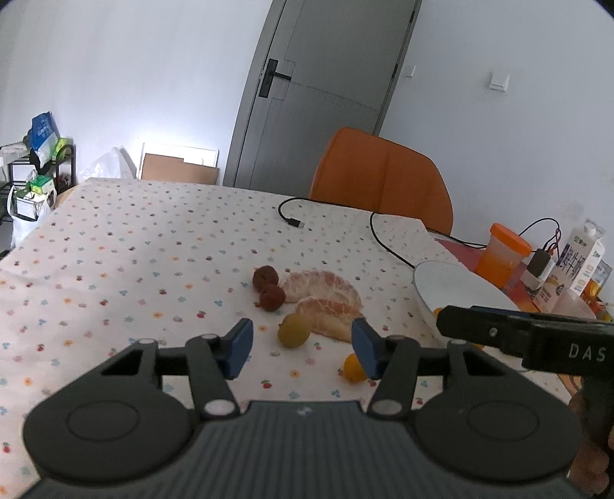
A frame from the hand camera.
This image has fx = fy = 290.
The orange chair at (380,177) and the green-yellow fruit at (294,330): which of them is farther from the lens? the orange chair
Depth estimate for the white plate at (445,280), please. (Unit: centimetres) ~37.1 cm
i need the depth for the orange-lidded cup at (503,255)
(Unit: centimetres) ~45.4 cm
